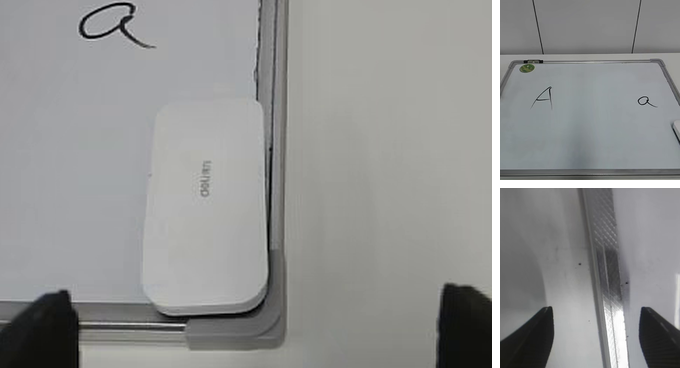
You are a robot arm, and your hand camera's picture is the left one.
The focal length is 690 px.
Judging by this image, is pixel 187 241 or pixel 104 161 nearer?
pixel 187 241

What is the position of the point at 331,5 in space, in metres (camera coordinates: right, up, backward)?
(0.060, 0.127, -0.487)

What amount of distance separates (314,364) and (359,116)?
16.2cm

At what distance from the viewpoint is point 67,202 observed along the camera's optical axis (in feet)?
1.30

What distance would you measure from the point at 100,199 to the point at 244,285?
0.12m

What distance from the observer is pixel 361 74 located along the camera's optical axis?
17.59 inches

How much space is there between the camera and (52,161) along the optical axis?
41.4 cm

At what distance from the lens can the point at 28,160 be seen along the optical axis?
416 mm

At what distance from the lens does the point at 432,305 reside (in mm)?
350

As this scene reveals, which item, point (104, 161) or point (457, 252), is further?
point (104, 161)

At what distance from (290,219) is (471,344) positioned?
28.6cm

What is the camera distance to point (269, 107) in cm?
42.5

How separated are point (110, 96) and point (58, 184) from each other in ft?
0.23

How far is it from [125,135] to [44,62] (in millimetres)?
89

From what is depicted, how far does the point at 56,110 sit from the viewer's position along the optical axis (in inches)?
17.25

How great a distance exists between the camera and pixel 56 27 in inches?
18.99

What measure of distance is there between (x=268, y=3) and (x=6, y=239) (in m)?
0.24

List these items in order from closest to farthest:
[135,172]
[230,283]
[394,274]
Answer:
[230,283] < [394,274] < [135,172]

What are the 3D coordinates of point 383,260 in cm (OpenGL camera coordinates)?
(7.4, -4.1, -36.7)

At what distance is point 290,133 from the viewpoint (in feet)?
1.39

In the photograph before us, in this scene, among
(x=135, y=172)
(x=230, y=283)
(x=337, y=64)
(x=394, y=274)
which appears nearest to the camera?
(x=230, y=283)

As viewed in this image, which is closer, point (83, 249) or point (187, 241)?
point (187, 241)

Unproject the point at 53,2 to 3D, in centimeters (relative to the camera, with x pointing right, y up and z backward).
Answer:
(-13.7, 13.0, -49.9)
